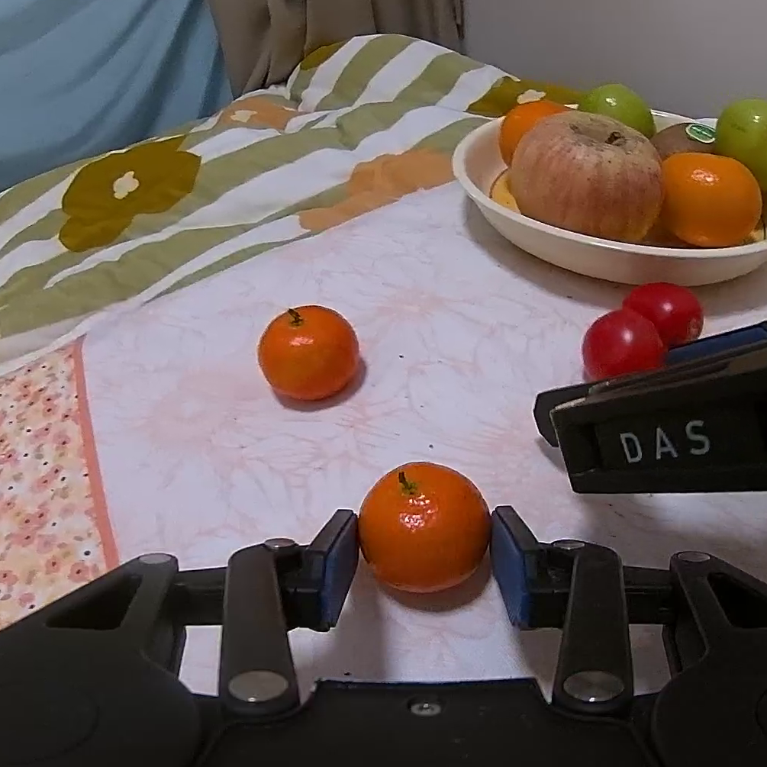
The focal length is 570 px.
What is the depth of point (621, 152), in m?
0.22
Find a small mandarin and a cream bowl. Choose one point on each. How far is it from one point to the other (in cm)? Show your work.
Small mandarin: pixel (423, 526), depth ≈ 13.8 cm
Cream bowl: pixel (636, 260), depth ≈ 22.2 cm
Offset across the image ≈ 12.5 cm
Depth offset = 22.2 − 13.8 = 8.4 cm
Straight-line distance = √(offset across the image² + depth offset²) = √(12.5² + 8.4²) = 15.1 cm
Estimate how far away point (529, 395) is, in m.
0.21
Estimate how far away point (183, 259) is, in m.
0.66
